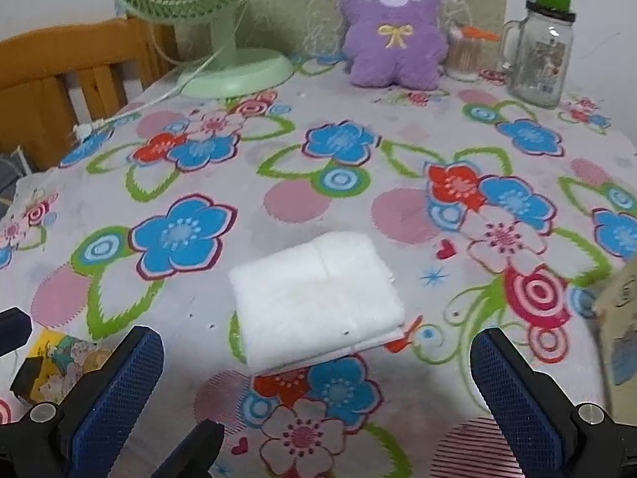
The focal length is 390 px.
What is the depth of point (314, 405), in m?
0.180
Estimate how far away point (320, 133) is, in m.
0.385
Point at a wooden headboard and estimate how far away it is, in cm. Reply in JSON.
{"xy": [45, 83], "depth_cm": 64.8}
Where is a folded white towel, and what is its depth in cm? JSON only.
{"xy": [319, 298], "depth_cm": 20.3}
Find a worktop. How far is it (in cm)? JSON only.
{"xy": [382, 195], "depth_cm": 30.4}
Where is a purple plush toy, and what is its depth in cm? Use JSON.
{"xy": [395, 24], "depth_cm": 43.4}
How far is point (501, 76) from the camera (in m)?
0.530
